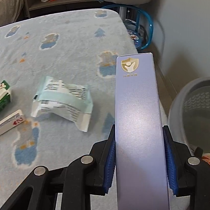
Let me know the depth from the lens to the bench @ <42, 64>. The camera sees the bench @ <42, 64> at a depth of 34.5 cm.
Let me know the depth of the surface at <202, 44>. The camera sees the surface at <202, 44> at a depth of 49.6 cm.
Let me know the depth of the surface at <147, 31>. The camera sees the surface at <147, 31> at a depth of 106.5 cm.
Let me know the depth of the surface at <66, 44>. The camera sees the surface at <66, 44> at a depth of 39.1 cm.
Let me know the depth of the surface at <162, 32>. The camera sees the surface at <162, 32> at a depth of 83.4 cm.
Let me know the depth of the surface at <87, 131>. The camera sees the surface at <87, 131> at a depth of 23.2 cm.
